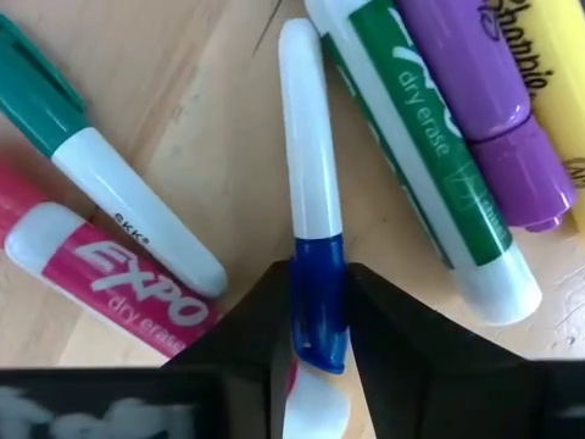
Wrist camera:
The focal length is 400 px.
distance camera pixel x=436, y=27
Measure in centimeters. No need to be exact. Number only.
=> 8
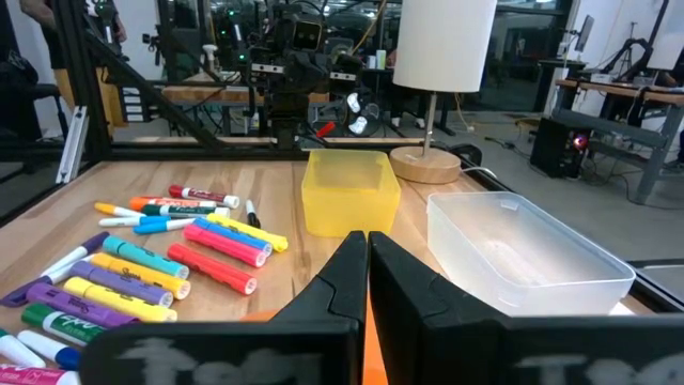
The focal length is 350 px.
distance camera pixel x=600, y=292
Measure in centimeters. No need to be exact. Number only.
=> 29
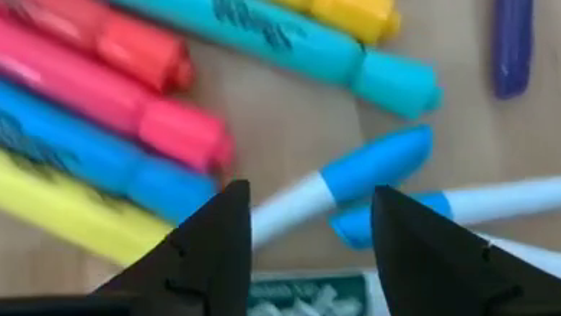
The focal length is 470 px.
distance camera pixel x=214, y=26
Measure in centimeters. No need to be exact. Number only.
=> 15
